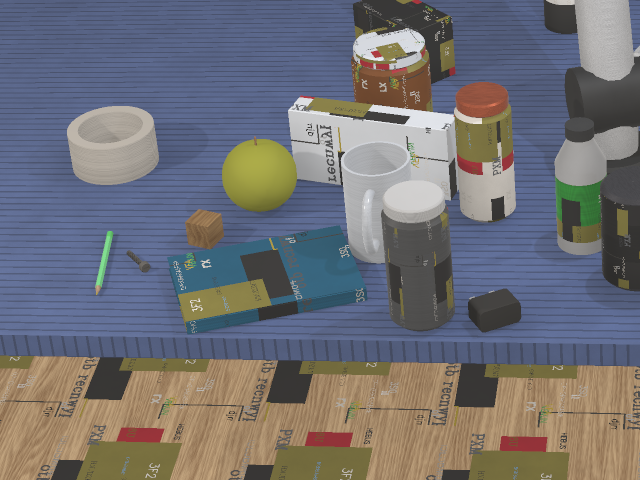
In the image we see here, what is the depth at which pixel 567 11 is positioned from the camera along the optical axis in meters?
2.744

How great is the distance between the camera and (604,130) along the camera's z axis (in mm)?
2401

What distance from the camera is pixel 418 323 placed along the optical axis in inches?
87.58

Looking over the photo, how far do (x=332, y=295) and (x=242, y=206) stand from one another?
8.29 inches

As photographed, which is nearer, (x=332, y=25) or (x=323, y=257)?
(x=323, y=257)

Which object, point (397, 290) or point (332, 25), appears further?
point (332, 25)

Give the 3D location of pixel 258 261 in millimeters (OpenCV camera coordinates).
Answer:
(-65, 23, 2346)

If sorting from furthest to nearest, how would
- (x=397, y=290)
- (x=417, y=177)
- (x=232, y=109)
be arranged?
1. (x=232, y=109)
2. (x=417, y=177)
3. (x=397, y=290)

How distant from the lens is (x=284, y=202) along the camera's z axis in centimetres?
245.2

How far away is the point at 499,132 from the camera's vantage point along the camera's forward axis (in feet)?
7.676

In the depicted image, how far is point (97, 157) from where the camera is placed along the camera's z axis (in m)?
2.525

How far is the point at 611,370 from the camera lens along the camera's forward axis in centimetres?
369.6

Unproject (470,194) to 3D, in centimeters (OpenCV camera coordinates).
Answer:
(16.2, -4.9, 238.3)

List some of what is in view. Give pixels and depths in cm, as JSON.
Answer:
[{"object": "box", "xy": [371, 123], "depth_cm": 243.3}, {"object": "pencil", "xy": [104, 261], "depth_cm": 239.1}]

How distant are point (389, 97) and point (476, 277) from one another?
0.908 ft

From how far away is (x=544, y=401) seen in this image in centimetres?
364.0

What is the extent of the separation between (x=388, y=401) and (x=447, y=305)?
146.5 cm

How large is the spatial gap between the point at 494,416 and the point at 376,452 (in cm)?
20.8
